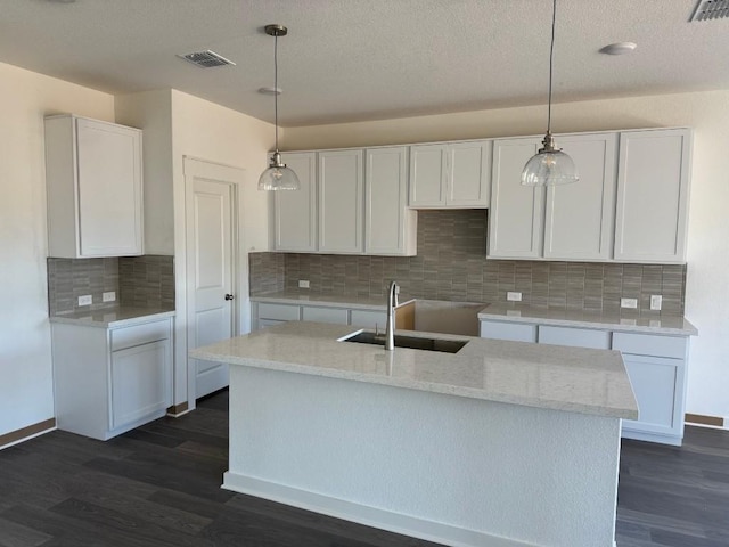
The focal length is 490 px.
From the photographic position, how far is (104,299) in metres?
4.32

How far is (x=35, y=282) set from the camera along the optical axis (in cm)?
374

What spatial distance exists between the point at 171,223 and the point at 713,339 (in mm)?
4621

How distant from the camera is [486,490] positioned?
246 centimetres

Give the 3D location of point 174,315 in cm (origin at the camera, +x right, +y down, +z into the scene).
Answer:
(-161, 35, 420)

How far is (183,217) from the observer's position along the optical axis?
4246 mm

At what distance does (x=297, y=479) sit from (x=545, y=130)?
3.54 metres

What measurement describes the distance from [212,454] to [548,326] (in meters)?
2.74

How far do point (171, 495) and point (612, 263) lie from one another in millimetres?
3849

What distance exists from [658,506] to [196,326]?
3724mm

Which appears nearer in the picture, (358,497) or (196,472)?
(358,497)

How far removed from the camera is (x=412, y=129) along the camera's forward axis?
4977 mm

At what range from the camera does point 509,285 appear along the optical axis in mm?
4699

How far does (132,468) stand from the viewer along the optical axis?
3.31 m

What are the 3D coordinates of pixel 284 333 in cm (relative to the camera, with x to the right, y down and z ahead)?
(-53, 39, 325)

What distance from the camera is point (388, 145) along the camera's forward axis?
4.82m

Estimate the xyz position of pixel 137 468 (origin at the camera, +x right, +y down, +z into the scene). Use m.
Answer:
(-1.52, 1.31, 3.31)

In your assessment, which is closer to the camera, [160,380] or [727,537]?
[727,537]

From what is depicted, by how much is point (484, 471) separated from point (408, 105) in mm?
3258

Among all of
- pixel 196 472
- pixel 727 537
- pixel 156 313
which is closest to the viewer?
pixel 727 537

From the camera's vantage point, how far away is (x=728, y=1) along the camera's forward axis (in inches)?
96.9

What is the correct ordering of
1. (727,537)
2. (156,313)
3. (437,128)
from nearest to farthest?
(727,537)
(156,313)
(437,128)
